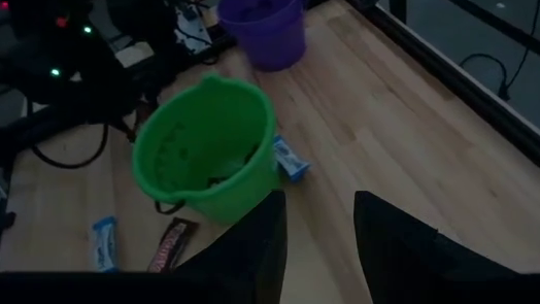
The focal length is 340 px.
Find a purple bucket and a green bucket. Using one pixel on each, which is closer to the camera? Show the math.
Purple bucket: at (262, 4), depth ≈ 61.7 cm
Green bucket: at (204, 165), depth ≈ 46.4 cm
Comparison: 46.4 < 61.7
Closer to the camera: green bucket
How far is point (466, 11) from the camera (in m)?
1.85
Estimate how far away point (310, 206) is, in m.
0.43
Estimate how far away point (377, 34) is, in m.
0.59
